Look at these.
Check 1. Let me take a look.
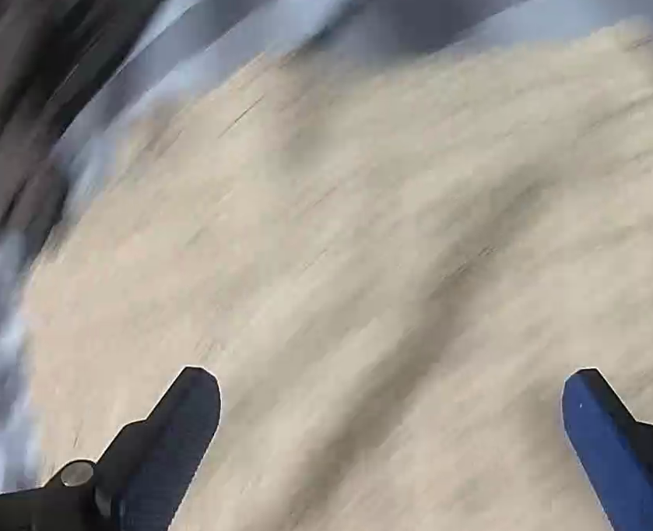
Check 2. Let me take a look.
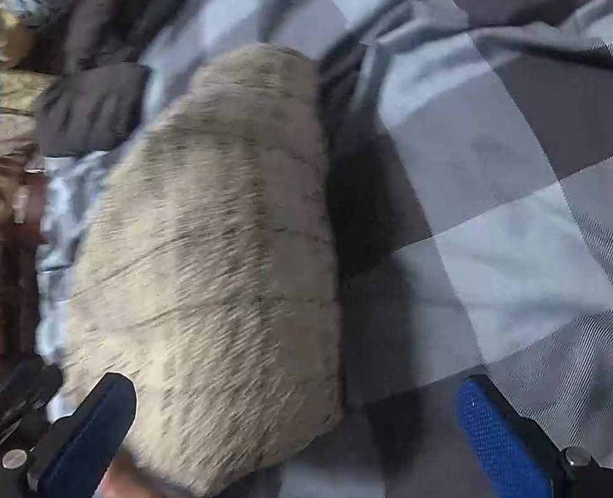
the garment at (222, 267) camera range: 0.165 m
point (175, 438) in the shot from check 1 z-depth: 0.096 m
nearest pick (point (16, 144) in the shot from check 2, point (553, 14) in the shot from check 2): point (553, 14) in the shot from check 2
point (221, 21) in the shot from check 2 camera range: 0.354 m
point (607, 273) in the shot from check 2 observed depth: 0.140 m
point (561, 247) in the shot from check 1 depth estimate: 0.220 m
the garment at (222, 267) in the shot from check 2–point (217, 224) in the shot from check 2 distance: 0.020 m
